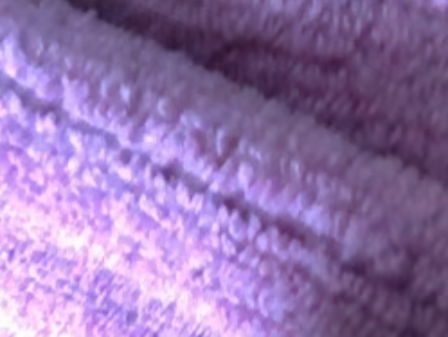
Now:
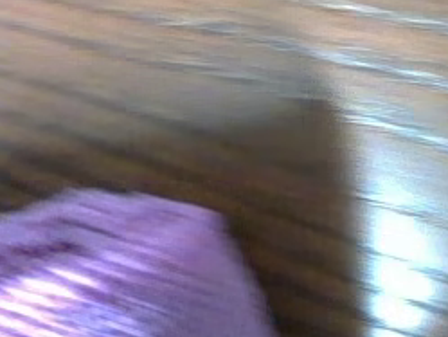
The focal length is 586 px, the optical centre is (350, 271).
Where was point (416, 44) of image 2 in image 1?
out of view
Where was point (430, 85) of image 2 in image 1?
out of view
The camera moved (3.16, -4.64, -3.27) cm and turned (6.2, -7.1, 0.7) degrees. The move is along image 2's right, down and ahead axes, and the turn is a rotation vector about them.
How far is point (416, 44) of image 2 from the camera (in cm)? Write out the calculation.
Match in image 1: out of view, so can't triangulate
Depth by eye ≈ 7.3 cm
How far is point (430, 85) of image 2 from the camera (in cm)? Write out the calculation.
Match in image 1: out of view, so can't triangulate
Depth by eye ≈ 7.4 cm
